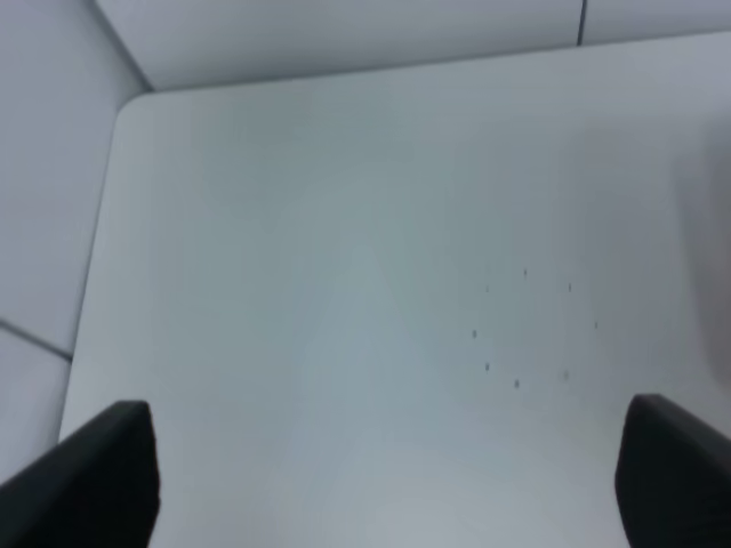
Question: I need to know which of point (x=146, y=83) and point (x=203, y=291) is farther from the camera.
Answer: point (x=146, y=83)

Question: How far does the camera sit from point (x=663, y=119)? I need it in centimetres. Leave out the unit.
Answer: 52.9

Question: How far is point (x=282, y=371) from point (x=663, y=119)? I need it in centimetres. Leave out the unit.
Answer: 34.0

